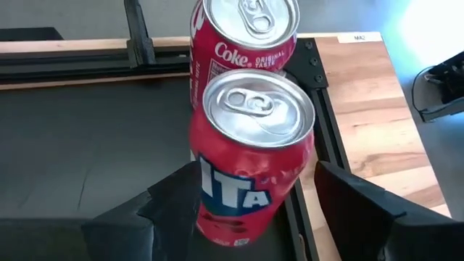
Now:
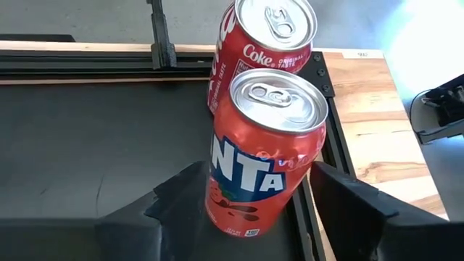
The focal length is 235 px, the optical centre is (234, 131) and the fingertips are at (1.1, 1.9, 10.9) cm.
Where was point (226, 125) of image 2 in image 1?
[201, 142]
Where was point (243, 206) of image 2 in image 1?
[228, 220]
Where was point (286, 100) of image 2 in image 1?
[267, 107]
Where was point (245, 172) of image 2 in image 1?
[224, 189]
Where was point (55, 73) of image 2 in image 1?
[26, 77]
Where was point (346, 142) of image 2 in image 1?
[340, 135]
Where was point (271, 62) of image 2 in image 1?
[247, 62]
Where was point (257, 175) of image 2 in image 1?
[238, 193]
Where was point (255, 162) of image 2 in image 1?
[234, 181]
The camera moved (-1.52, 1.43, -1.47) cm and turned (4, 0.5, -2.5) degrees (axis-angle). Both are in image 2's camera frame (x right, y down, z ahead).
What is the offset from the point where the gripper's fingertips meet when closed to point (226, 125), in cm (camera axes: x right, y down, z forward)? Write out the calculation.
Same point in image 1: (201, 142)
Lens distortion: small
Corrected for the turn = (201, 142) rotated by (-4, -0.5, 2.5) degrees = (198, 157)
Disparity in y = 157 - 125 = 32 px
Pixels from centre = 157 - 131 = 26 px
Depth = (focal length * move down - pixels from centre * move ahead) / disparity = (235 * 1.43 - 26 * (-1.47)) / 32 = (336.05 - (-38.22)) / 32 = 374.27 / 32 = 11.7 cm
Right of the camera = (x - centre x) * depth / focal length = (226 - 234) * 11.7 / 235 = -0.4 cm
Down from the camera = (y - centre y) * depth / focal length = (125 - 131) * 11.7 / 235 = -0.3 cm
Offset = (right, down, depth) - fingertips = (-0.4, -0.3, 11.7) - (1.1, 1.9, 10.9) = (-1.5, -2.2, 0.8) cm
If I closed now, would that point be between the fingertips? maybe
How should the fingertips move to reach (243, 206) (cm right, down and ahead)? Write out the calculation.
Same point in image 1: (228, 220)
Lens distortion: small
Corrected for the turn = (228, 220) rotated by (-4, -0.5, 2.5) degrees = (221, 239)
Disparity in y = 239 - 206 = 33 px
Pixels from centre = 239 - 131 = 108 px
Depth = (focal length * move down - pixels from centre * move ahead) / disparity = (235 * 1.43 - 108 * (-1.47)) / 33 = (336.05 - (-158.76)) / 33 = 494.81 / 33 = 15.0 cm
Right of the camera = (x - centre x) * depth / focal length = (243 - 234) * 15.0 / 235 = 0.6 cm
Down from the camera = (y - centre y) * depth / focal length = (206 - 131) * 15.0 / 235 = 4.8 cm
Offset = (right, down, depth) - fingertips = (0.6, 4.8, 15.0) - (1.1, 1.9, 10.9) = (-0.5, 2.9, 4.1) cm
If I closed now, would that point be between the fingertips? no
